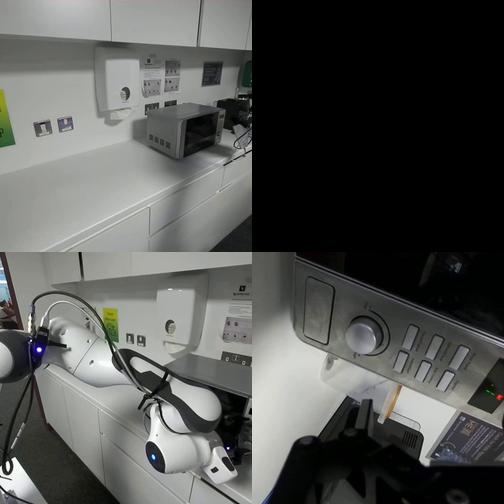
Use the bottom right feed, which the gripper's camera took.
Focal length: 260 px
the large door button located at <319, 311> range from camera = 9 inches.
